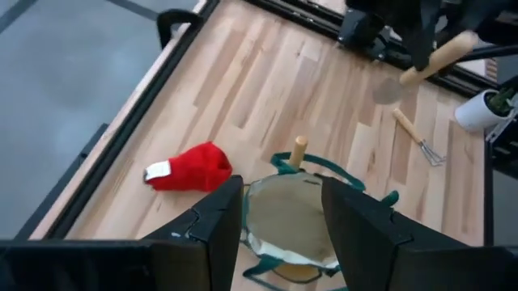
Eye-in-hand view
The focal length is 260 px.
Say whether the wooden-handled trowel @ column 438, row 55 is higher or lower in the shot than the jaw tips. The wooden-handled trowel @ column 438, row 55 is higher in the shot.
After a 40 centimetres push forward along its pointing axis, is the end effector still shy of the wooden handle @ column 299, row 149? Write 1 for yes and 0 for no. 0
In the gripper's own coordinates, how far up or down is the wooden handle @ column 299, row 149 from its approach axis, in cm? It's 6.6 centimetres down in the gripper's frame.
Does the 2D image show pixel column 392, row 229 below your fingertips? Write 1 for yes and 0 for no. 1.
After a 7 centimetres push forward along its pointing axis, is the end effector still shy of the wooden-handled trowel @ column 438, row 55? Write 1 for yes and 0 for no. 1
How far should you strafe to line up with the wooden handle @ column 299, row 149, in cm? About 4.1 centimetres right.
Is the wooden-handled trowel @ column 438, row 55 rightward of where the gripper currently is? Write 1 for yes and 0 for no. 1
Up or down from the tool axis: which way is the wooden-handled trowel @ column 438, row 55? Move up.
